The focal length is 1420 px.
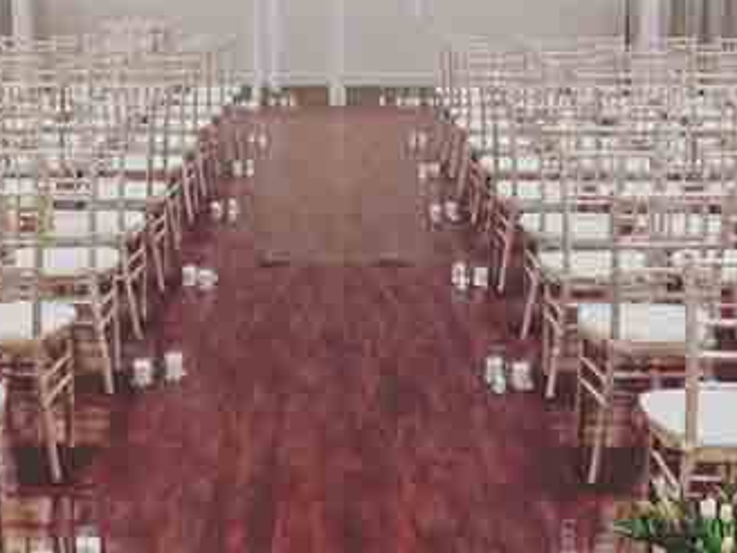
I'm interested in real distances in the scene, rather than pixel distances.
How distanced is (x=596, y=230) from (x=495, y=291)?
1403 millimetres

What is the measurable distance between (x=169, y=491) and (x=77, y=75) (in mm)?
6070

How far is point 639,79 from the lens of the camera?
37.0ft

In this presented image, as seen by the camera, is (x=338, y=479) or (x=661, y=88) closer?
(x=338, y=479)

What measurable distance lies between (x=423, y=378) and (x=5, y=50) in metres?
8.40

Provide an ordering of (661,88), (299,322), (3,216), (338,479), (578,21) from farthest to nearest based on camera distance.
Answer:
(578,21)
(661,88)
(299,322)
(3,216)
(338,479)

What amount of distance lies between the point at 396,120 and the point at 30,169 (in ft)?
26.8

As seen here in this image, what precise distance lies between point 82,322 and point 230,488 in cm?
194

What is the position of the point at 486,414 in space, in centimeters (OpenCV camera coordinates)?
(47, 55, 572)

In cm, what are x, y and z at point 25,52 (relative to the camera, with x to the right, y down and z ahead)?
(-295, -192, 1208)

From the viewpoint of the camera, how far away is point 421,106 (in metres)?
15.8

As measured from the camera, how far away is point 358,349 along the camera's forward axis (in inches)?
263

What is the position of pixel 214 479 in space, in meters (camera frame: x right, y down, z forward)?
(-0.54, 0.70, 4.95)

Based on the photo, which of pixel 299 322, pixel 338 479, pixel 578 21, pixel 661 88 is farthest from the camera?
pixel 578 21

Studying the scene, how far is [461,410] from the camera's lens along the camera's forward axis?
5761mm

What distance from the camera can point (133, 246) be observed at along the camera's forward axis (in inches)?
328

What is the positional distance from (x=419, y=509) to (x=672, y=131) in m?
3.64

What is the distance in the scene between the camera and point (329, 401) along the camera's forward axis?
583 centimetres

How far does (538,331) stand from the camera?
277 inches

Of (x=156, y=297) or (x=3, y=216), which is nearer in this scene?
(x=3, y=216)

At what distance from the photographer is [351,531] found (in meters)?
4.49

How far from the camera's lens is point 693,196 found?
18.8 ft

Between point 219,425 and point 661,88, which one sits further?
point 661,88
